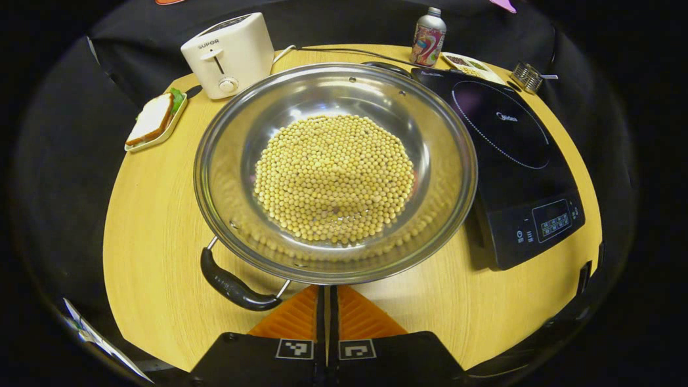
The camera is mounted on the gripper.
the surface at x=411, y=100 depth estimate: 9 in
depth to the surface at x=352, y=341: 3 in
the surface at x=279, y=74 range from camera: 8 in
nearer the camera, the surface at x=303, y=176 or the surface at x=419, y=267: The surface at x=419, y=267
